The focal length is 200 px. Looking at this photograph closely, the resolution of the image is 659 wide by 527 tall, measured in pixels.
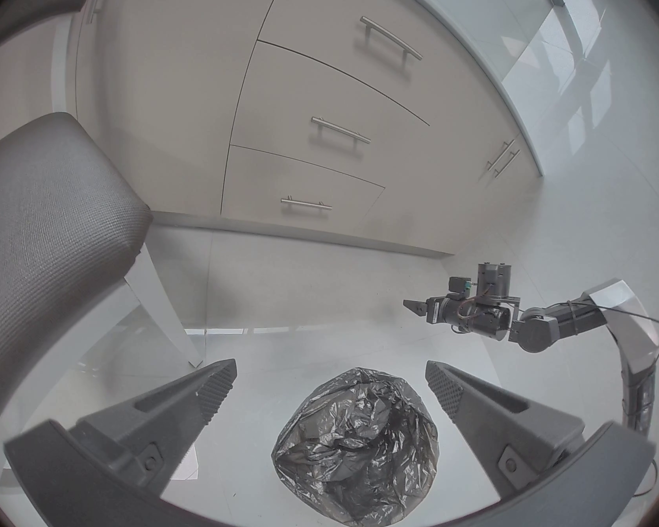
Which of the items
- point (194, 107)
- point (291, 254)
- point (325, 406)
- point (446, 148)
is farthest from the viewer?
point (291, 254)

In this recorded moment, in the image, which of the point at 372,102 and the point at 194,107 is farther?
the point at 372,102

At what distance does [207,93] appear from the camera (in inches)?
11.07

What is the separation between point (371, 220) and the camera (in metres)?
0.715

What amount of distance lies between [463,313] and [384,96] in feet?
1.623

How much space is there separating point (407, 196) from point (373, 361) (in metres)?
0.553

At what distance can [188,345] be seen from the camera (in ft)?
0.945

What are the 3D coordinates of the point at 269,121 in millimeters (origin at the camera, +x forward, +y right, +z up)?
(369, -125, 302)

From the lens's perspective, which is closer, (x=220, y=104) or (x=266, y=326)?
(x=220, y=104)

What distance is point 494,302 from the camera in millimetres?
299

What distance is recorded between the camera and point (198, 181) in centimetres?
42.9

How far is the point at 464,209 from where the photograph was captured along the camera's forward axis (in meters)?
0.780

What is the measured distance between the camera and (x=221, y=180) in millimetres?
449

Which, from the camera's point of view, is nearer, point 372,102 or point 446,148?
point 372,102

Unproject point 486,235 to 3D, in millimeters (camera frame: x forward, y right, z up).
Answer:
(965, 877, 159)

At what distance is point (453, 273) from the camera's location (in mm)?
1149

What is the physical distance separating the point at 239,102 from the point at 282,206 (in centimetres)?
29.9

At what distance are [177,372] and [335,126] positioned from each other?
654 millimetres

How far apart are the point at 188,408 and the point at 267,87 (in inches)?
18.72

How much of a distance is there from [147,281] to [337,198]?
538mm

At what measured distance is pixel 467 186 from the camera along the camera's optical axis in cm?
66.3

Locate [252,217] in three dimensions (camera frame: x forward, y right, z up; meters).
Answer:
(0.574, -0.227, 0.138)

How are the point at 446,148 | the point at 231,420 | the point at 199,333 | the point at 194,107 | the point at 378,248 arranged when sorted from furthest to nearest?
the point at 378,248
the point at 446,148
the point at 199,333
the point at 231,420
the point at 194,107
